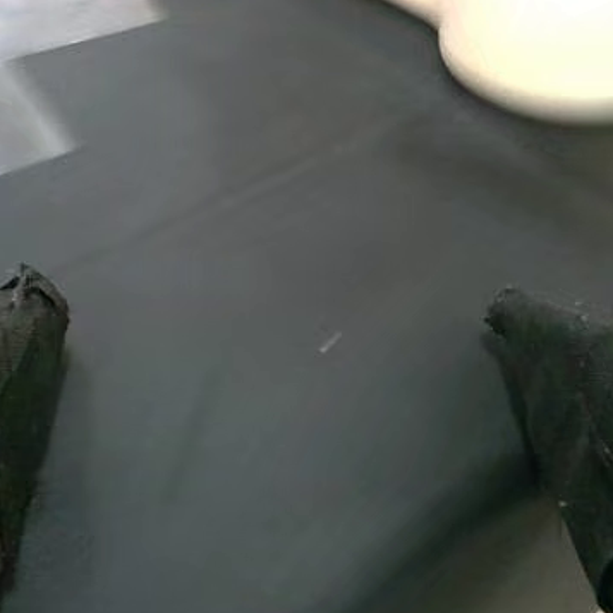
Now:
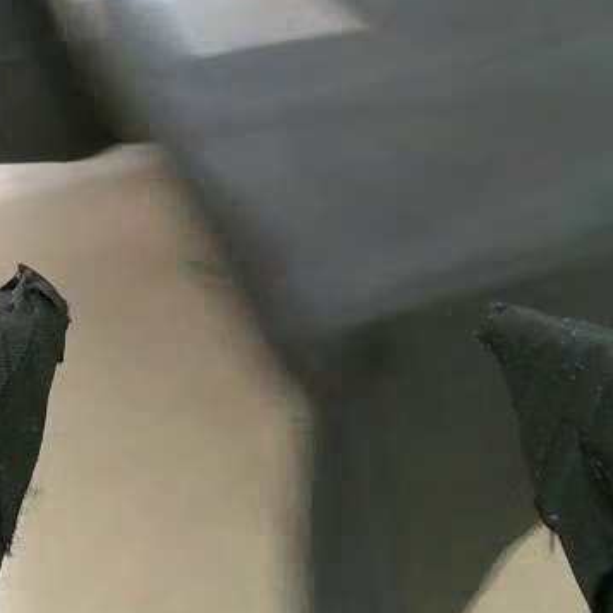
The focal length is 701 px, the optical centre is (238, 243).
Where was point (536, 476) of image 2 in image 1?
on the gripper
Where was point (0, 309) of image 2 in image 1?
on the gripper
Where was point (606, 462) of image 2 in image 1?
on the gripper
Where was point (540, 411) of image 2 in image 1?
on the gripper
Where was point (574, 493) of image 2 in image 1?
on the gripper
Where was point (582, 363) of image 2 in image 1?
on the gripper
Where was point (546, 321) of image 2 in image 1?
on the gripper
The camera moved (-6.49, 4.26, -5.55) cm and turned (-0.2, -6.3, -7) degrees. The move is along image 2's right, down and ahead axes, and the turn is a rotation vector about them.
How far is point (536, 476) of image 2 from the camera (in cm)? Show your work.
In image 1: it moves with the camera, so can't triangulate
Estimated depth ≈ 9.1 cm
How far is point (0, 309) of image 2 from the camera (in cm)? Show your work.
In image 1: it moves with the camera, so can't triangulate
Estimated depth ≈ 8.7 cm
